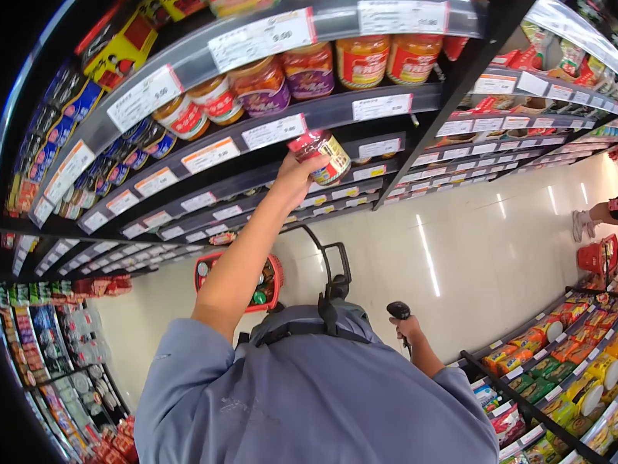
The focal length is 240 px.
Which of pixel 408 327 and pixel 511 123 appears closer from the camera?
pixel 511 123

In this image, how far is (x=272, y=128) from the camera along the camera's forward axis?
12.92 inches

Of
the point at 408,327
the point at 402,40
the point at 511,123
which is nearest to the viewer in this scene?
the point at 402,40

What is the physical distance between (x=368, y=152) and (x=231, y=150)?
0.29 m

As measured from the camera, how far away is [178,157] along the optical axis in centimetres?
33.1

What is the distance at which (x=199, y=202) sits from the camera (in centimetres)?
53.6

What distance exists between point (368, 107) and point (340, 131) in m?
0.14

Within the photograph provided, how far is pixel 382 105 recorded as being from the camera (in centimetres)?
31.2

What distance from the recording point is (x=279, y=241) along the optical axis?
1429 millimetres

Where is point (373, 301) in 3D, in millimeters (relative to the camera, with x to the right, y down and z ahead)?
(357, 402, 1278)

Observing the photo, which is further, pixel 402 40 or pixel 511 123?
pixel 511 123

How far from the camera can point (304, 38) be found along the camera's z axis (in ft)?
0.53

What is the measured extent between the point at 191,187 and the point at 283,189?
10.47 inches

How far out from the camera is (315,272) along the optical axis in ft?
4.68

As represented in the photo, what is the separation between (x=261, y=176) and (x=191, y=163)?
0.630 feet

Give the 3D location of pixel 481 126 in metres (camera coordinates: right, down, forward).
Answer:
(0.390, -0.253, 0.404)

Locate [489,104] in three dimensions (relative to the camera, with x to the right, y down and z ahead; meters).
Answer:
(0.368, -0.275, 0.337)

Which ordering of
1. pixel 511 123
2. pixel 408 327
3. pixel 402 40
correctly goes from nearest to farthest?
pixel 402 40 < pixel 511 123 < pixel 408 327

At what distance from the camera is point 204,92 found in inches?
9.54

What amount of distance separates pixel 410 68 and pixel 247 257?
37.6 centimetres

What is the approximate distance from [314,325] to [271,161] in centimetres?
34.0

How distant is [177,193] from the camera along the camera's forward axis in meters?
0.50
